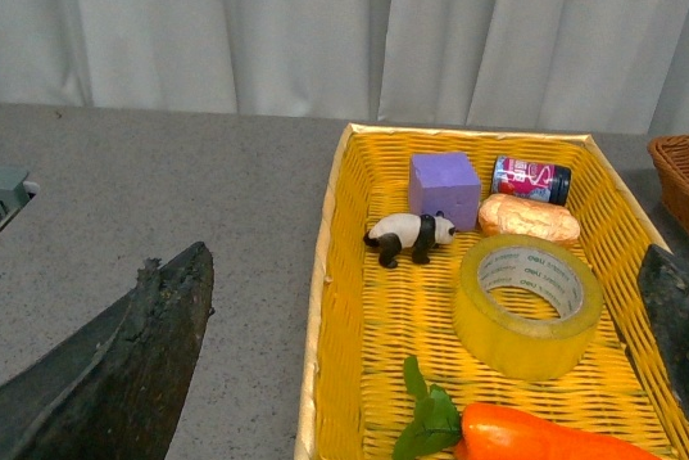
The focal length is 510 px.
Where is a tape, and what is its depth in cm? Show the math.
Position in the image: (526, 348)
Endpoints: (456, 296), (599, 320)
Apparent size = √((599 - 456)² + (320 - 296)²) = 145 px
Physical size ≈ 10.5 cm
Distance from the camera = focal length × physical size / apparent size = 510 × 10.5 / 145 = 36.9 cm
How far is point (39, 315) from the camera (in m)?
0.424
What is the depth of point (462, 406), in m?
0.369
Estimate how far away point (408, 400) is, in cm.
36.8
